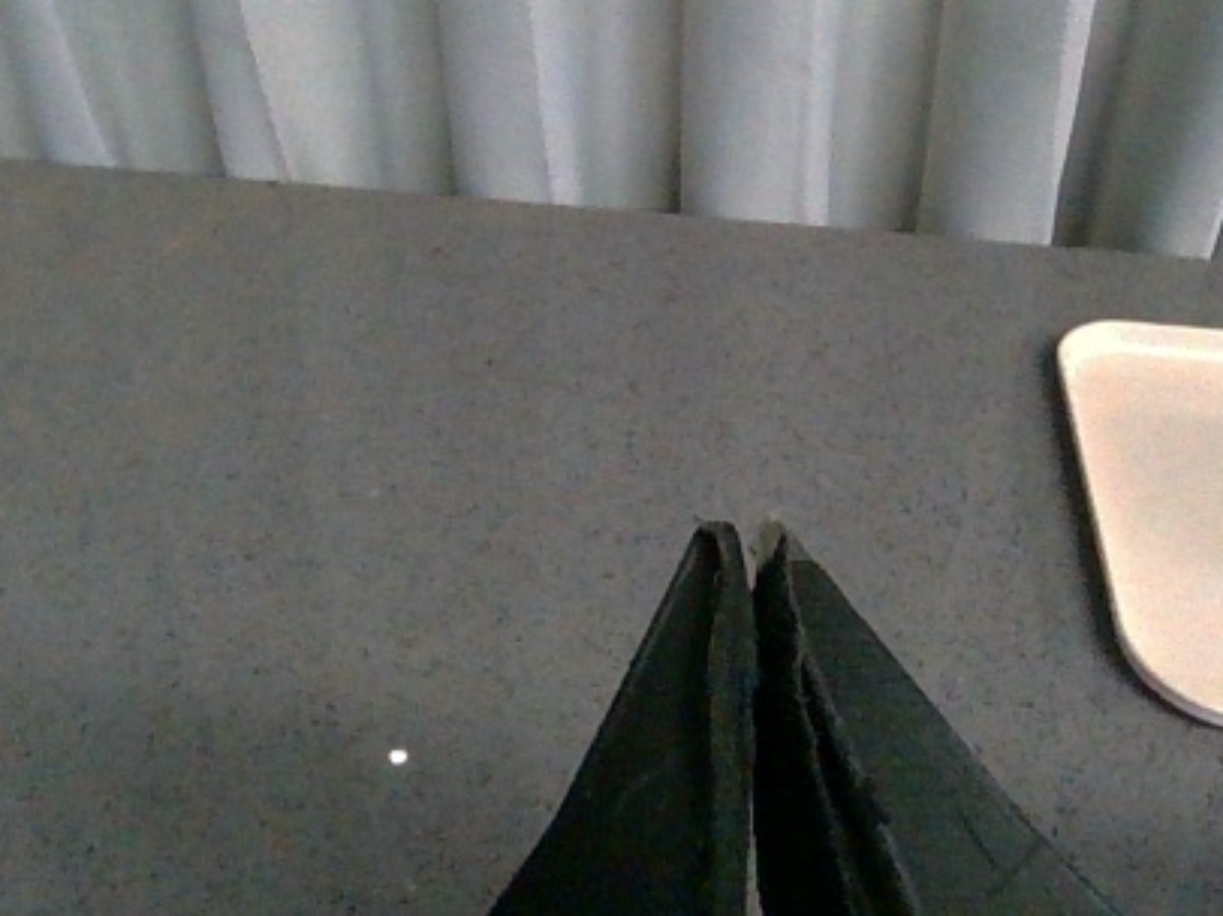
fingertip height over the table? The drop is 9.0 in.
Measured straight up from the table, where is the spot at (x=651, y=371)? It's 0.0 in up.
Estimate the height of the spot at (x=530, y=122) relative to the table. Its height is 2.2 in.
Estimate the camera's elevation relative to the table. The camera is at 11.8 in.
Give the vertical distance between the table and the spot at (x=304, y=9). It's 4.4 in up.
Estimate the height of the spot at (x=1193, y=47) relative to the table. It's 4.7 in up.
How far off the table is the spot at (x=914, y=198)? Its height is 0.7 in.
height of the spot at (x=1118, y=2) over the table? It's 5.3 in up.
